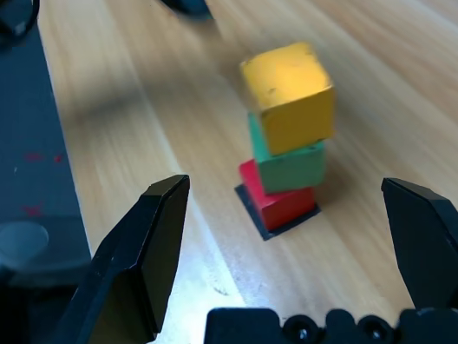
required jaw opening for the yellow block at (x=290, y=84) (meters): 0.039
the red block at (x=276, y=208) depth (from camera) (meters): 0.235
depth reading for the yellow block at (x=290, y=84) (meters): 0.170
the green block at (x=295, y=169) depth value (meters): 0.210
